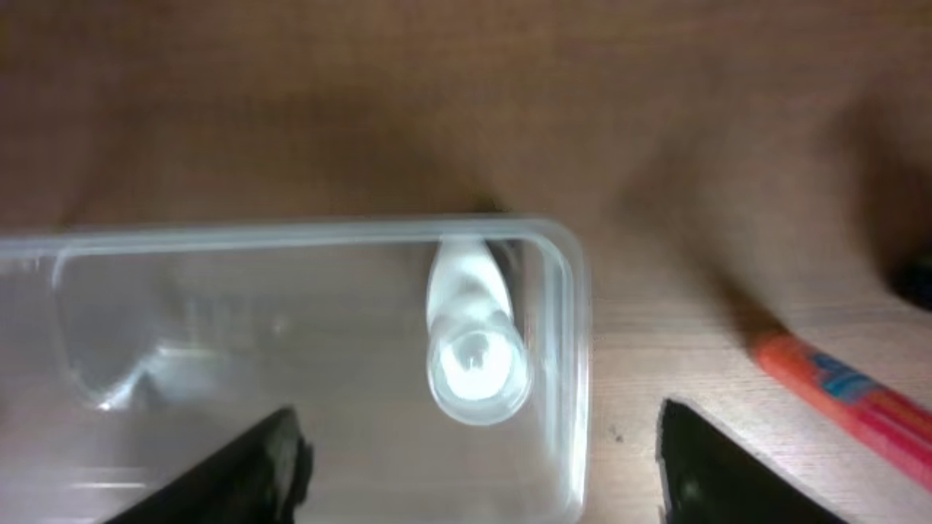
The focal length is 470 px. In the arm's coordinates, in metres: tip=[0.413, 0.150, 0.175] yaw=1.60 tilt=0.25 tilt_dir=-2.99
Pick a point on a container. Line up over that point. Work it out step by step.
Container: at (179, 329)
Spot straight below the gripper: (468, 337)
Error right in the picture ~ -0.180 m
Error up in the picture ~ -0.042 m
Picture right, in the arm's axes = (cos(yaw), sin(yaw)) = (cos(1.60), sin(1.60)) = (-0.029, 1.000)
Picture up, in the arm's axes = (-sin(yaw), cos(yaw)) = (-1.000, -0.029)
Move = error right * picture right + error up * picture up = -0.180 * (-0.029, 1.000) + (-0.042) * (-1.000, -0.029) = (0.047, -0.179) m
Goal = tip + move = (0.413, 0.150) + (0.047, -0.179) = (0.460, -0.029) m
Distance to move = sqrt(0.047**2 + (-0.179)**2) = 0.185 m
Already lined up (within 0.02 m)? 0.185 >= 0.02, so no
